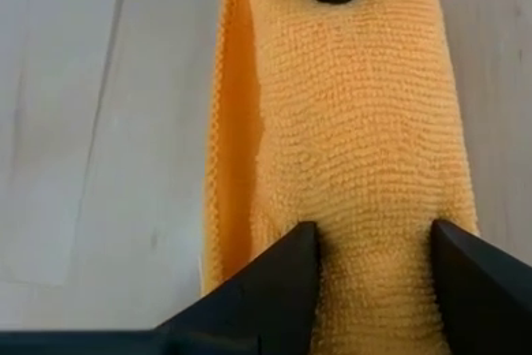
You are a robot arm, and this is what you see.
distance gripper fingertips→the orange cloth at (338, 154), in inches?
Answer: 1.0 inches.
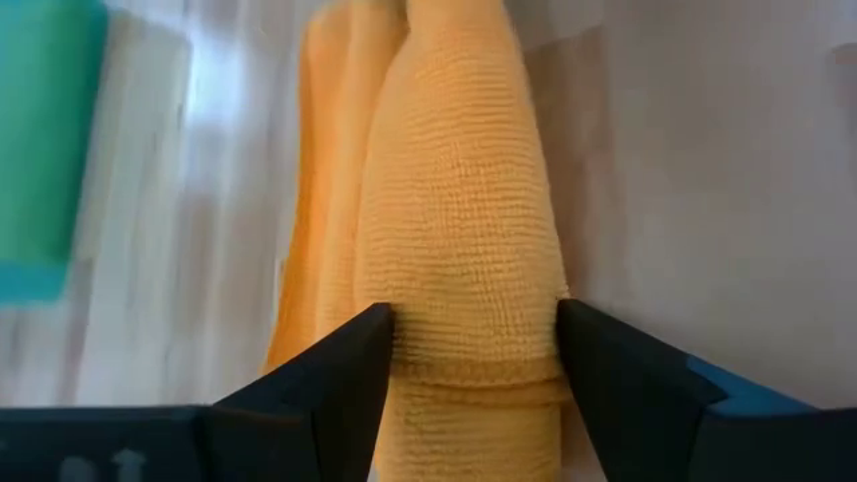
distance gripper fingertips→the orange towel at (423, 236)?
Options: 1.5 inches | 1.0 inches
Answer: 1.0 inches
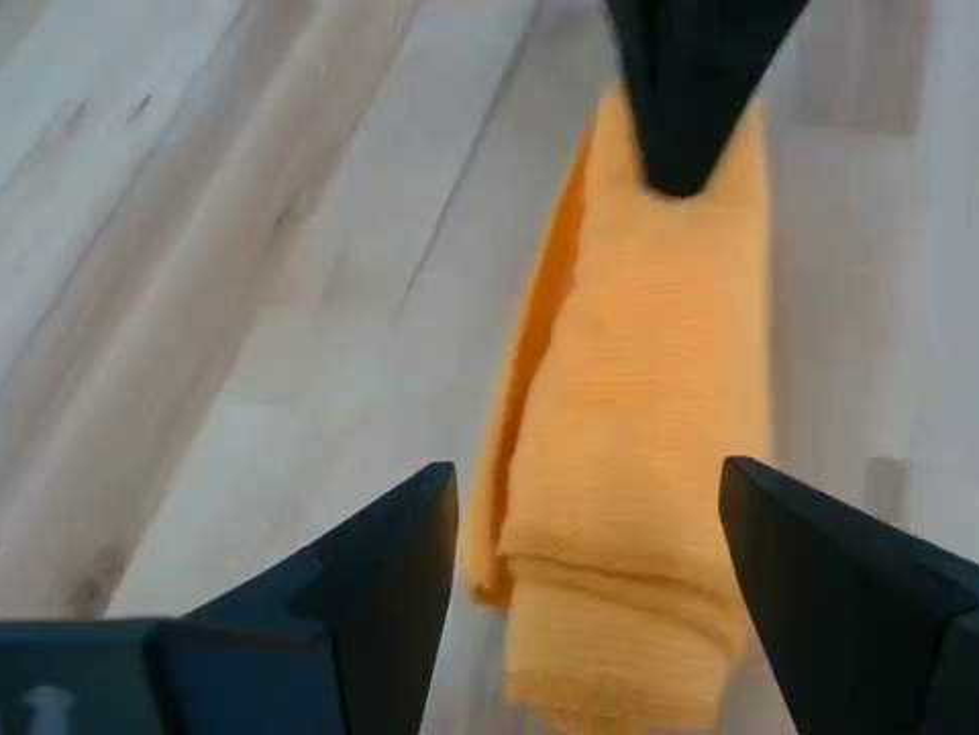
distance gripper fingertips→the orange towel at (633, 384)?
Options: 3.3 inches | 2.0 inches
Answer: 2.0 inches
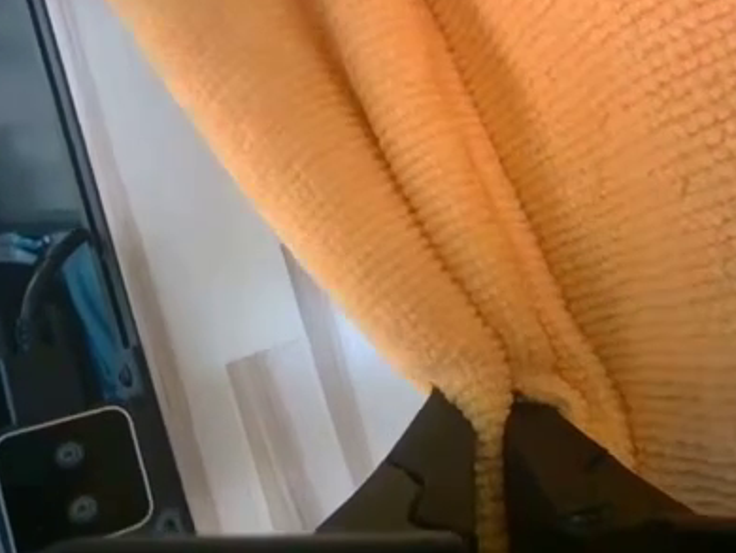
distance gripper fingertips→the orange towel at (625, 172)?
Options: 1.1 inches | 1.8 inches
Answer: 1.8 inches
